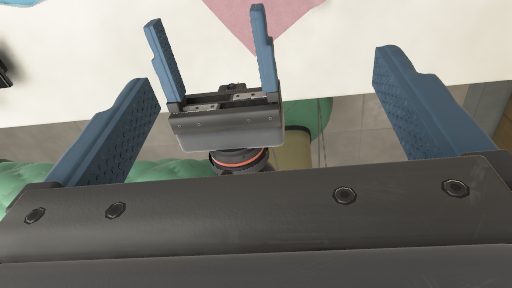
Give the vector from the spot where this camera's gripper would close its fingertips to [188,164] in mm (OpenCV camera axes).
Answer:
(-86, 58, 222)

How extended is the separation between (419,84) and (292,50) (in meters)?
0.53

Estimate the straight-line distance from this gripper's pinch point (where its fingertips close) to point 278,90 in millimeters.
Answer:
130

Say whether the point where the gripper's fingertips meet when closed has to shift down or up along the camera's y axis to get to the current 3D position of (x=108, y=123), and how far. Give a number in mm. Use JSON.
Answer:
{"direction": "down", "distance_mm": 24}

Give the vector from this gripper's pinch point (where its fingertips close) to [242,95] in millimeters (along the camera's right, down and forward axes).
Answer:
(-15, -18, 154)

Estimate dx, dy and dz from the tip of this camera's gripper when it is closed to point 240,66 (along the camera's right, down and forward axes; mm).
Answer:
(-35, -136, 493)

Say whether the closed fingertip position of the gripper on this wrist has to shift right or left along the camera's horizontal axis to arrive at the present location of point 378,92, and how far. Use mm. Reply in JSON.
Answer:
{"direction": "right", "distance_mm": 55}

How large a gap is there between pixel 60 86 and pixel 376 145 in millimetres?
1667

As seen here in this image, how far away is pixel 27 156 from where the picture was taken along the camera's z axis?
217.8 cm

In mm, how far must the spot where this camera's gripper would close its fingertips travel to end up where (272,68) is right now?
118

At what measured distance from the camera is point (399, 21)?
556 millimetres

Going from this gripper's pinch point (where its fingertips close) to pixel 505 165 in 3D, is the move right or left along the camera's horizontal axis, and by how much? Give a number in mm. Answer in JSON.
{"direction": "right", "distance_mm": 60}

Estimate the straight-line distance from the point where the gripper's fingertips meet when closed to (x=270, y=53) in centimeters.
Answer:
11.3

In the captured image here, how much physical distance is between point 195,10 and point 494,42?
1.896 feet

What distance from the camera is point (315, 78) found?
0.65 metres

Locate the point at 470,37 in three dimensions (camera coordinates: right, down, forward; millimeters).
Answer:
(409, -203, 563)

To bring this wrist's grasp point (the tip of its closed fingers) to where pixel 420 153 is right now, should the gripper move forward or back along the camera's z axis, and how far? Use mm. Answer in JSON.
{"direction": "back", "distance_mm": 54}

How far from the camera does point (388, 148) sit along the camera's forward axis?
184.6 centimetres

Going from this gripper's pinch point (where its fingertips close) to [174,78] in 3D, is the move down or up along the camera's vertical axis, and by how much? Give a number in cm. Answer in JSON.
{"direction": "up", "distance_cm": 3.0}

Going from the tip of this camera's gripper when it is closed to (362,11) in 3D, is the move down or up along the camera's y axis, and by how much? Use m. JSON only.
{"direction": "up", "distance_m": 0.214}
